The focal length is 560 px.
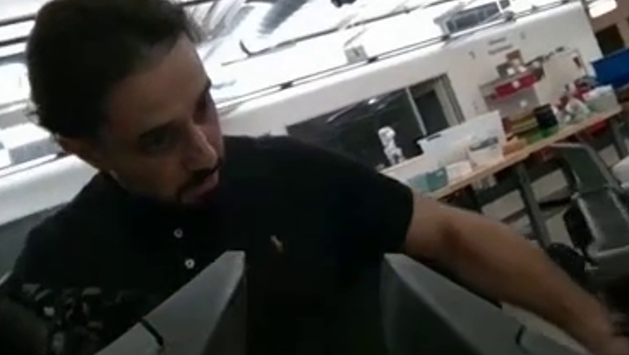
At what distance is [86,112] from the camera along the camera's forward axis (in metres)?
0.507

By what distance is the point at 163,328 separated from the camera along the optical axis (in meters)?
0.070

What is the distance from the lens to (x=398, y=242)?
68.0 cm

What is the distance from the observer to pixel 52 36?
49.6cm

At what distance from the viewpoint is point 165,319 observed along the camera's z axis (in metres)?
0.073

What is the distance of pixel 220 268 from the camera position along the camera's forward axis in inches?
3.65

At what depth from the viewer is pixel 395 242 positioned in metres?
0.680

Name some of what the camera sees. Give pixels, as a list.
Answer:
- person [218,222]

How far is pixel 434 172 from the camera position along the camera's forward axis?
12.299ft
